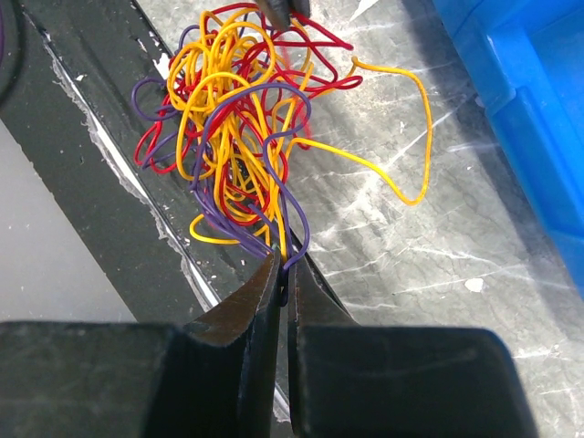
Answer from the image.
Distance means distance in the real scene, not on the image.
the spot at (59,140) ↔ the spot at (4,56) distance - 7 cm
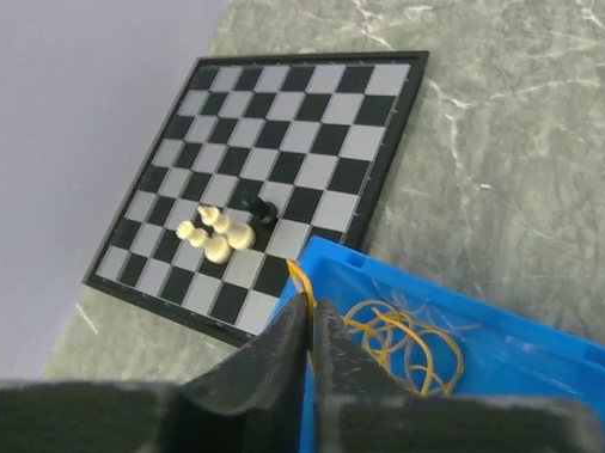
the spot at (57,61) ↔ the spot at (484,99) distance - 43 cm
